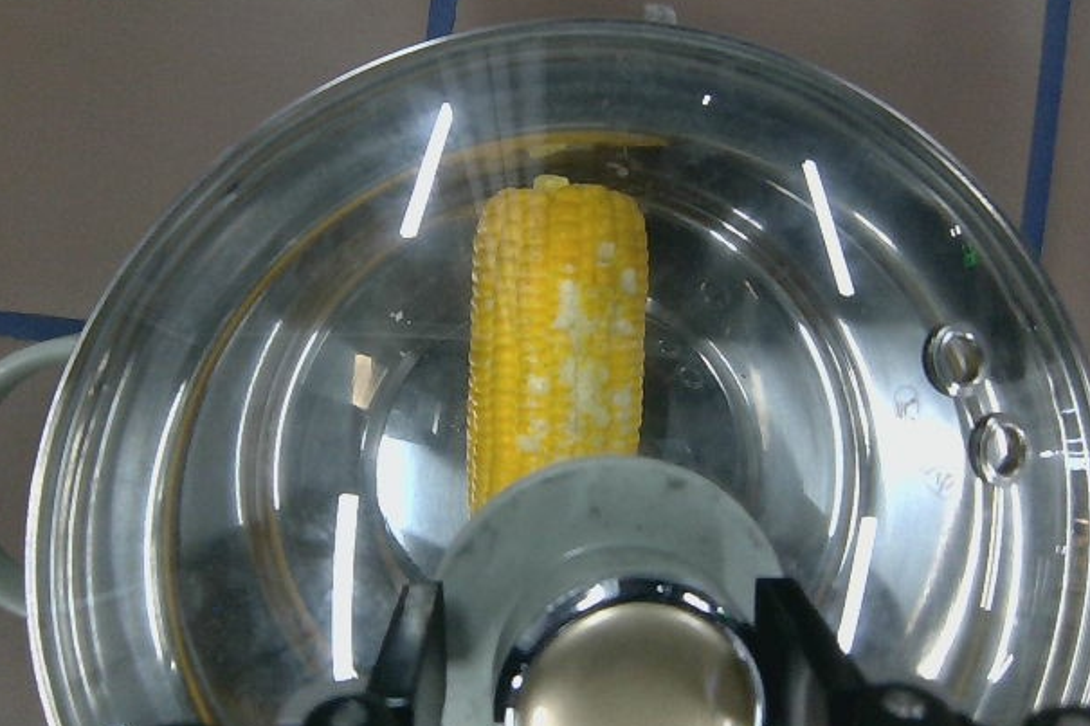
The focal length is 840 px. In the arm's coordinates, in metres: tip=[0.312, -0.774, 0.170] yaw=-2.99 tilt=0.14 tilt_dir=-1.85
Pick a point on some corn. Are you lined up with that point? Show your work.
Corn: at (559, 245)
Going straight down, the gripper lands at: (595, 620)
Error right in the image ≈ 0.001 m
Error up in the image ≈ 0.079 m
Image right, in the arm's axes = (cos(yaw), sin(yaw)) = (cos(-2.99), sin(-2.99)) = (-0.989, -0.151)
Image up, in the arm's axes = (-sin(yaw), cos(yaw)) = (0.151, -0.989)
Move = error right × image right + error up × image up = 0.001 × (-0.989, -0.151) + 0.079 × (0.151, -0.989) = (0.011, -0.078) m
Target = tip + move = (0.312, -0.774) + (0.011, -0.078) = (0.323, -0.852) m
Distance to move = √(0.011² + (-0.078)²) = 0.079 m
Lined up (within 0.02 m)? 0.079 ≥ 0.02, so no
